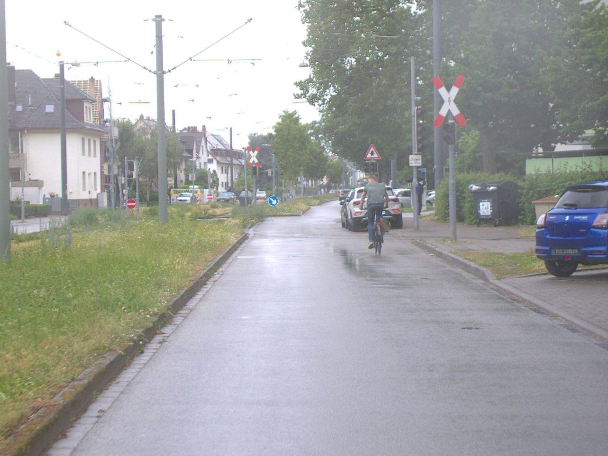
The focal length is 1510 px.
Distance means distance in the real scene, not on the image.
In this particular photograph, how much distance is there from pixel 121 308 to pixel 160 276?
4.63 meters

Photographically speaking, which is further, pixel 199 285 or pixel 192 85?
pixel 192 85

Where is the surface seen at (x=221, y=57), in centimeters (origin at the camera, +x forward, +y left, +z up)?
(4966, 274, 556)

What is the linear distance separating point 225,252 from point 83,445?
22.0 metres

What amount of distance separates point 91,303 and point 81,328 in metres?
1.93

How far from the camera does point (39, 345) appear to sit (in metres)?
12.1

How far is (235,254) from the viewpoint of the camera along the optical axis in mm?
31347

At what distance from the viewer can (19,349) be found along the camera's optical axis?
11.6 meters

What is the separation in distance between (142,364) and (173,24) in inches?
1457

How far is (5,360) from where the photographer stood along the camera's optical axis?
10966mm

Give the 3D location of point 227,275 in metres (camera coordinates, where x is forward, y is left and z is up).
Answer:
(25.54, 1.30, -0.80)

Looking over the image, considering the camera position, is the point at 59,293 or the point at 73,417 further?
the point at 59,293

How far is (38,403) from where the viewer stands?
9.56 m

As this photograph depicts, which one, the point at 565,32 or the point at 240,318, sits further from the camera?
the point at 565,32

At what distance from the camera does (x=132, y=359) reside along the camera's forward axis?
1255 centimetres

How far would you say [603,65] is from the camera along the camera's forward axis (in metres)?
46.3

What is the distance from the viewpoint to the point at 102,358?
11972 millimetres

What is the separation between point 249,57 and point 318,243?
12.8 m

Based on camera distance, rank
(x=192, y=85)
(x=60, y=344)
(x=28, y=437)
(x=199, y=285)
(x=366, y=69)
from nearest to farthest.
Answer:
(x=28, y=437) < (x=60, y=344) < (x=199, y=285) < (x=192, y=85) < (x=366, y=69)

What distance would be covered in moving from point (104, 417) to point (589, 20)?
37901 mm

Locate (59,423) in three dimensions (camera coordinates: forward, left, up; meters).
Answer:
(9.01, 1.46, -1.16)

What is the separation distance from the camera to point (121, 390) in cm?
1118

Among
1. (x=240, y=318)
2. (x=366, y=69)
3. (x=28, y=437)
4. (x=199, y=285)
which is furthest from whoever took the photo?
(x=366, y=69)
